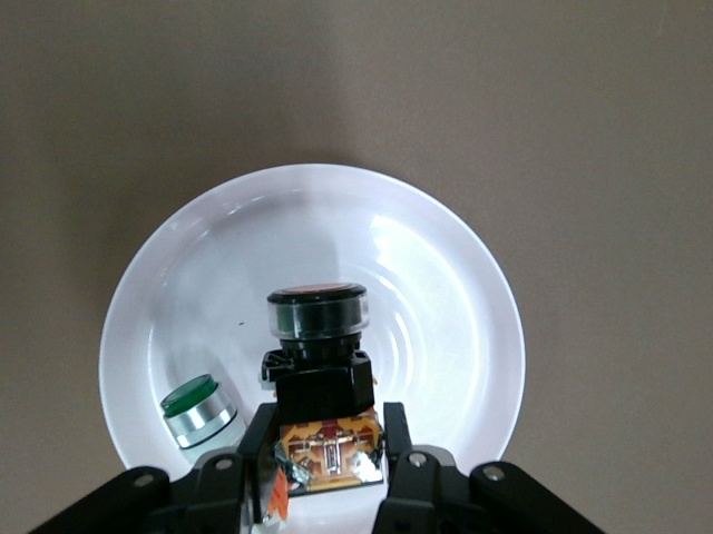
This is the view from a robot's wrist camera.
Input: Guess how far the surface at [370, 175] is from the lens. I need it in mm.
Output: I'd estimate 180 mm.
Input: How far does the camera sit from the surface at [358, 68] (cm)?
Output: Somewhere near 18.8 cm.
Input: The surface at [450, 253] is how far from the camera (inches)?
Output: That's 7.6 in.
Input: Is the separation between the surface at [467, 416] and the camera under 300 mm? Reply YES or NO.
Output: YES
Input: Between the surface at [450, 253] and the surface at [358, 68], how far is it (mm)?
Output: About 91 mm apart.
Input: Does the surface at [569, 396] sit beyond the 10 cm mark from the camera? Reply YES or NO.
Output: YES
